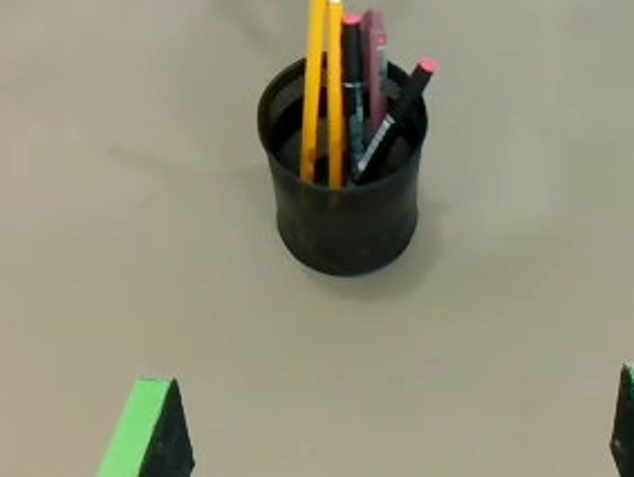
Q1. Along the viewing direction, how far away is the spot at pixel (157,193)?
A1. 488mm.

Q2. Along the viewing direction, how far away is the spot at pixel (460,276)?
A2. 454mm.

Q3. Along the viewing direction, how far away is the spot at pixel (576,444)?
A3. 407mm.

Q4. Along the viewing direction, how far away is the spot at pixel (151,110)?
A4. 517mm.

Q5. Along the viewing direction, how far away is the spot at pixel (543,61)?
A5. 520mm.

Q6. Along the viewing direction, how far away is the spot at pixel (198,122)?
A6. 511mm.

